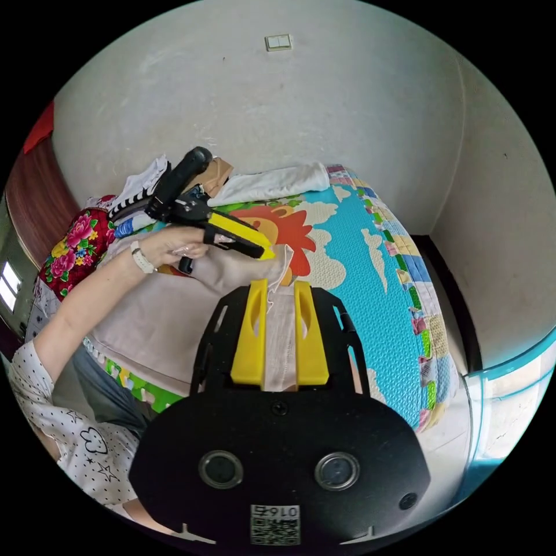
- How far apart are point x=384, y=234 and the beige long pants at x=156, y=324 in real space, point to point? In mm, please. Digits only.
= 749
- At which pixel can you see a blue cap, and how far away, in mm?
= Can't see any blue cap.
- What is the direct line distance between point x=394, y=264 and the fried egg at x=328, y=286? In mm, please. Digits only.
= Fried egg not found.
